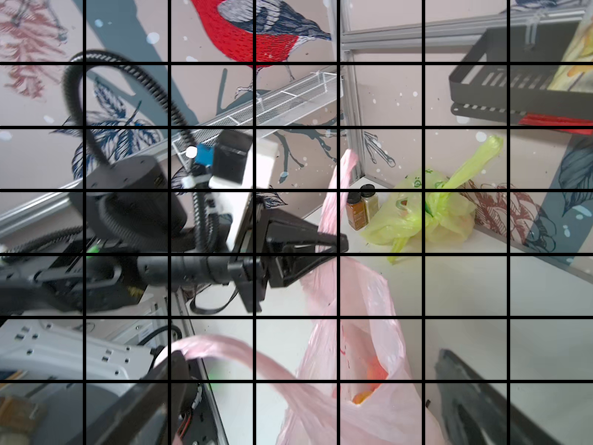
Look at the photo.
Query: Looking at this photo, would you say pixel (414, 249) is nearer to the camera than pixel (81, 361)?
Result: no
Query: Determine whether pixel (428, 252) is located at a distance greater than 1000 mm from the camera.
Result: no
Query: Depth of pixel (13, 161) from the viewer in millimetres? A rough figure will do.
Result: around 495 mm
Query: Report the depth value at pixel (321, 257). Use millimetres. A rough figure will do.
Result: around 249 mm
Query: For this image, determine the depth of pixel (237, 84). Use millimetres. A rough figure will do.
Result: around 637 mm
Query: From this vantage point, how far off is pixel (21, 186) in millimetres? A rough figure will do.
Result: around 515 mm
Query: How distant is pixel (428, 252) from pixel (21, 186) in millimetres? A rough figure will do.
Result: around 890 mm
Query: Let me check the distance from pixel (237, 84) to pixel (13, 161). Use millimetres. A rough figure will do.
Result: around 463 mm
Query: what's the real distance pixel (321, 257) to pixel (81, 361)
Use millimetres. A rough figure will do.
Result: around 402 mm
